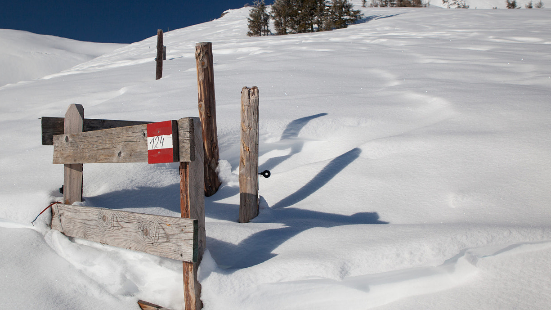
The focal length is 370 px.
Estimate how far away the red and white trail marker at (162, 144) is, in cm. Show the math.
Edge pixels: (162, 121), (162, 163)
Actual size across the view ≈ 25.1 cm
Size in the image = 163 − 121 = 42 px
Distance = focal length × actual size ÷ size in the image = 370 × 25.1 ÷ 42 = 221.1 cm
